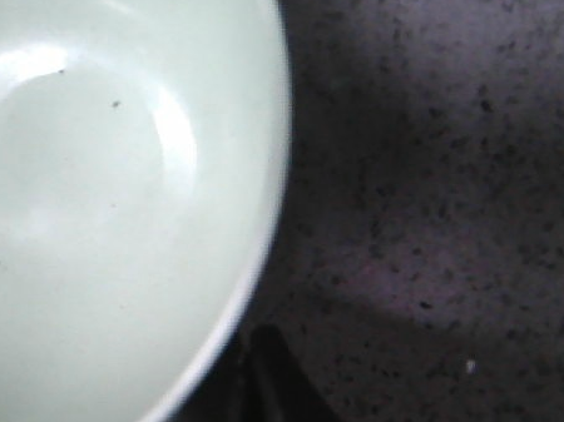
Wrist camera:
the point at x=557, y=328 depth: 13.5 centimetres.
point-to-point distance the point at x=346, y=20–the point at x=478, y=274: 6.7 centimetres.
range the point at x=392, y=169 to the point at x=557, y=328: 4.8 centimetres.
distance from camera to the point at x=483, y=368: 13.7 centimetres.
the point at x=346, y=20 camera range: 15.0 centimetres.
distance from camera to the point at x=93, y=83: 15.1 centimetres.
